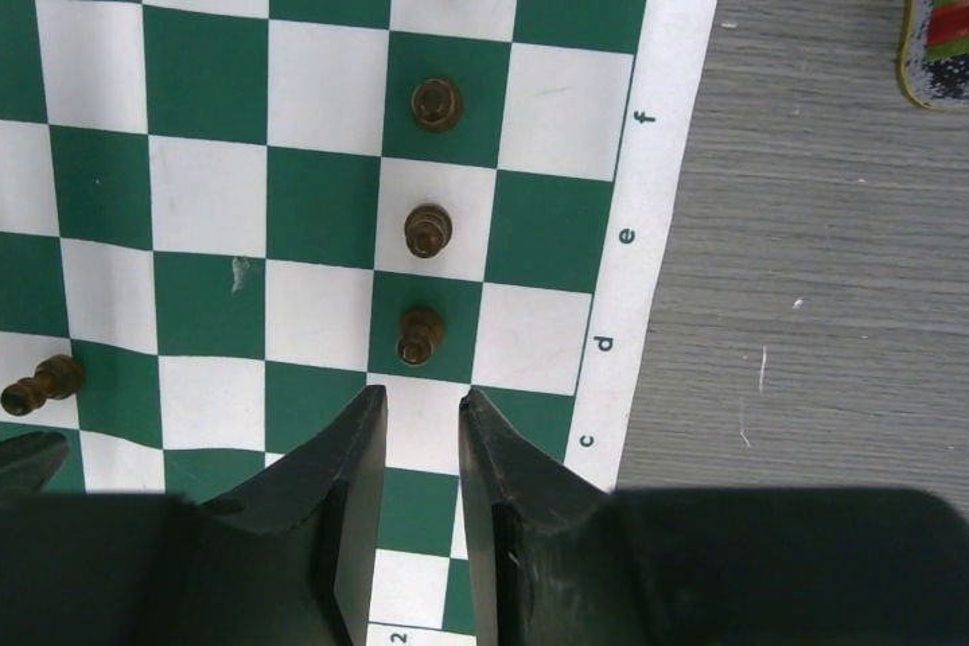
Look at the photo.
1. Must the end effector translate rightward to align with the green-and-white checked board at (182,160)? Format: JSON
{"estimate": false}
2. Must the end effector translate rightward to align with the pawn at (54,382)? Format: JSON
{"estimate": false}
